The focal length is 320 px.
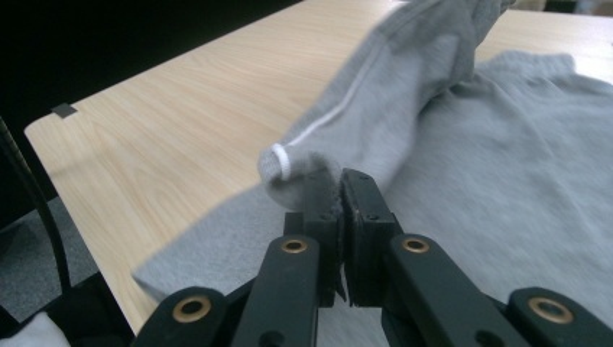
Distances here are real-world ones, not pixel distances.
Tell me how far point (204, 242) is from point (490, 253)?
0.19 meters

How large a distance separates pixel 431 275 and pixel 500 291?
5.89 inches

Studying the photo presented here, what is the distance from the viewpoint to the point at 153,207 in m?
0.26

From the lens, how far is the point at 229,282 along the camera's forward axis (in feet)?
0.65

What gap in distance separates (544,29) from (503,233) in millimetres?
331

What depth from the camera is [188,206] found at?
0.26m

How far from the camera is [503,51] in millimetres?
356

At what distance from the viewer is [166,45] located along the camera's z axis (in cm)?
102.3

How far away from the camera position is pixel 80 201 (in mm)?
283

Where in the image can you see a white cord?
[318, 125]

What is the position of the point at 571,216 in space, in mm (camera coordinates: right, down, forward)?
(172, 28, 202)

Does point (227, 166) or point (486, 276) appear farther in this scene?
point (227, 166)

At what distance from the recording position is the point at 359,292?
0.08 metres

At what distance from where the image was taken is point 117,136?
0.35 meters

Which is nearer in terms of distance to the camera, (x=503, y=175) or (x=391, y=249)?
(x=391, y=249)

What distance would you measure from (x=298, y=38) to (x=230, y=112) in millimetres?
198

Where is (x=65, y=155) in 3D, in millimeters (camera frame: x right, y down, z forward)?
(-265, -20, 344)

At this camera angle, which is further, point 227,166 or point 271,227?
point 227,166
